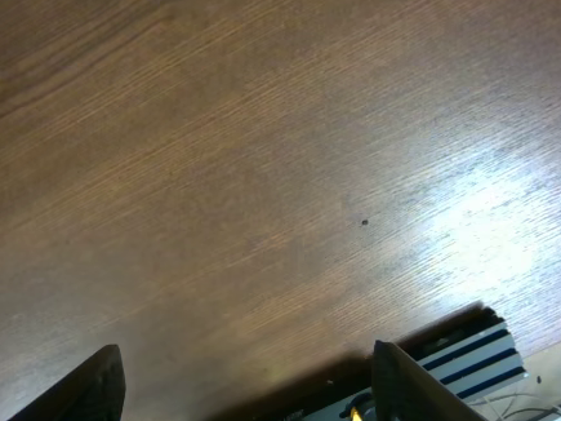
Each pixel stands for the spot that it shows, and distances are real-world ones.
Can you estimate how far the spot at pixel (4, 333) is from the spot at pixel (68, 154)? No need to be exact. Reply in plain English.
Measured point to point, the spot at pixel (68, 154) and the spot at pixel (4, 333) are 168 mm apart.

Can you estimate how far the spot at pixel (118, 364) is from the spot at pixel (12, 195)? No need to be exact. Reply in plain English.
Measured point to point, the spot at pixel (12, 195) and the spot at pixel (118, 364) are 280 mm apart.

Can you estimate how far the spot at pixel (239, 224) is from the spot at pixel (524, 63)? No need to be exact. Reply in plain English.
Measured point to point, the spot at pixel (524, 63) and the spot at pixel (239, 224) are 240 mm apart.

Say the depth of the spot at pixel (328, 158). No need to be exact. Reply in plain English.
The z-distance from the camera to the spot at pixel (328, 158) is 324 mm.

